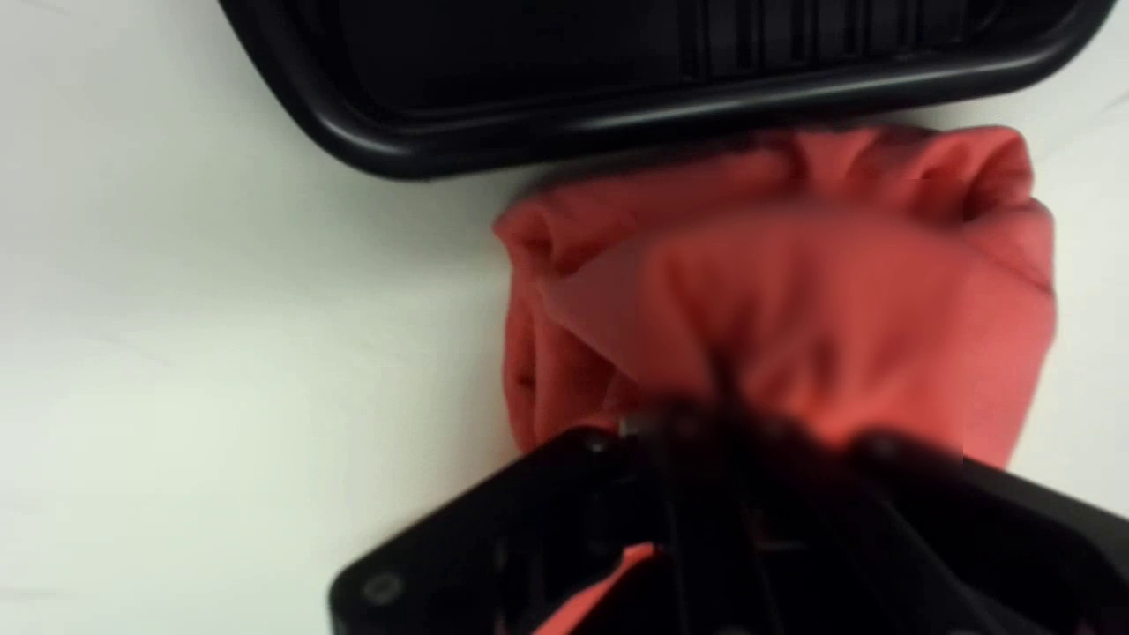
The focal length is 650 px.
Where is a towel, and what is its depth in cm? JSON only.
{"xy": [892, 309], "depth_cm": 14.5}
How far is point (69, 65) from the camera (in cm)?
18.1
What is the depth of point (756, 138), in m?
0.188
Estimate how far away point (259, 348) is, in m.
0.216
